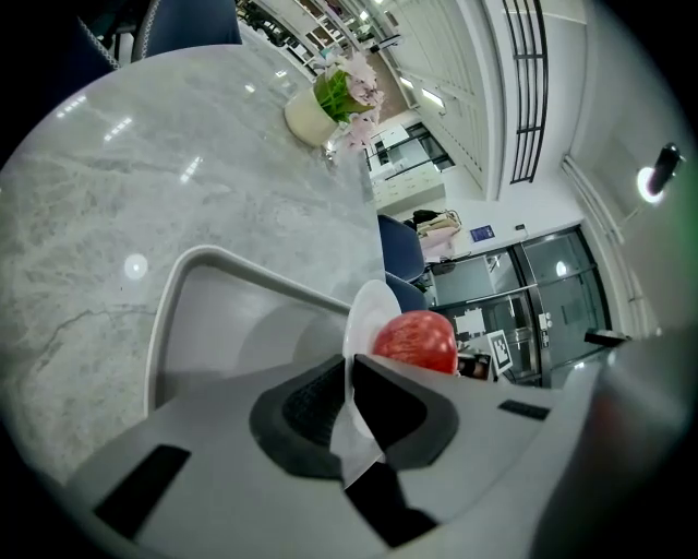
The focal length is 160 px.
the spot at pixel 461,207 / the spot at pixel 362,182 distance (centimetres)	381.5
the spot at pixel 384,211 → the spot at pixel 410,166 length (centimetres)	160.2
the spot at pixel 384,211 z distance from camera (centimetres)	393.1
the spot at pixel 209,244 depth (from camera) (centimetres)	12.6
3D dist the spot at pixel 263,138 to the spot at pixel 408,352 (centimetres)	34.8
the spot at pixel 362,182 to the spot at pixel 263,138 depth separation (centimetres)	35.6
